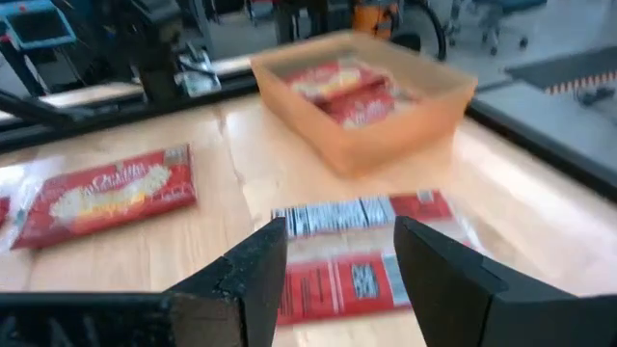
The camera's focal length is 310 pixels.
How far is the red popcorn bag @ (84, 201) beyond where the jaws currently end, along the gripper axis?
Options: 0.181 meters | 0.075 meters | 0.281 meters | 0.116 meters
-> 0.181 meters
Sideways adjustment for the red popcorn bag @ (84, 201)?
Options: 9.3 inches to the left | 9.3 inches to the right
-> 9.3 inches to the left
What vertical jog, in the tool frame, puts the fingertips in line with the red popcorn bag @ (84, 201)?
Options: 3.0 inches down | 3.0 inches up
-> 3.0 inches down
